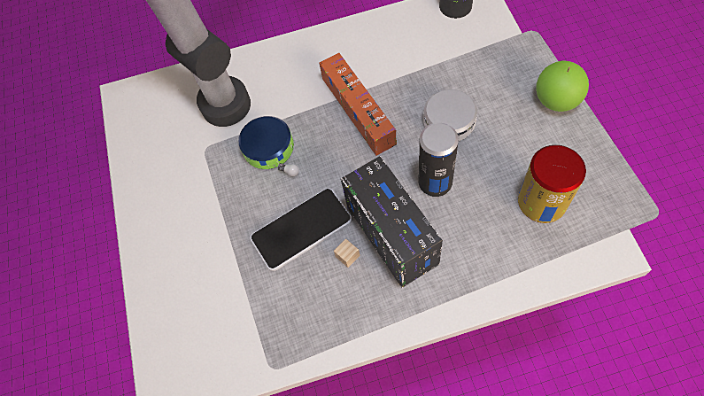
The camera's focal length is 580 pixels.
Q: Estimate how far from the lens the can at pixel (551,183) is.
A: 76.4cm
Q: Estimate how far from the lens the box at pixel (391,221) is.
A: 77.5cm
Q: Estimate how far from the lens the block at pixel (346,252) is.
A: 83.8cm
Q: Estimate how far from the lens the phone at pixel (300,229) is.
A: 88.1cm
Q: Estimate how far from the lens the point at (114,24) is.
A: 197.4cm
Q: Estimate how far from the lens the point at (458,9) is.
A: 102.5cm
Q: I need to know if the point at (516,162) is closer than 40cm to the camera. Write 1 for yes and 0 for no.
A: 0
